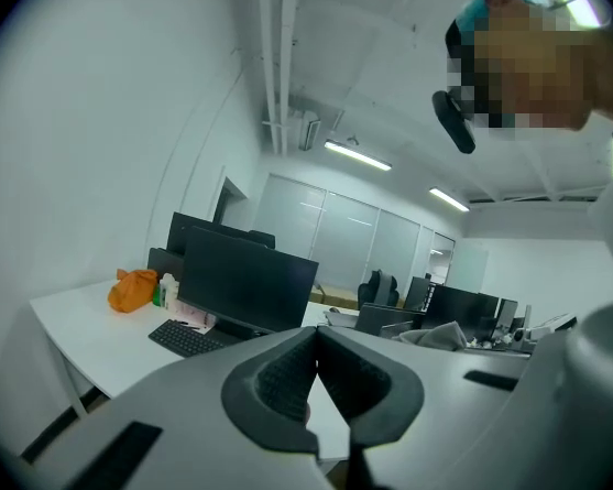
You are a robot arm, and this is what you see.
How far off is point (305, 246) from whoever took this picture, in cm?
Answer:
Depth: 322.8 centimeters.
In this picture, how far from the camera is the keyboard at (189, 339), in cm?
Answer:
The depth is 51.2 centimeters.
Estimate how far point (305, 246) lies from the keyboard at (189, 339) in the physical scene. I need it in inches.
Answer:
roughly 109.0 inches
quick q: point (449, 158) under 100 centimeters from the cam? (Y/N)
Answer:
N
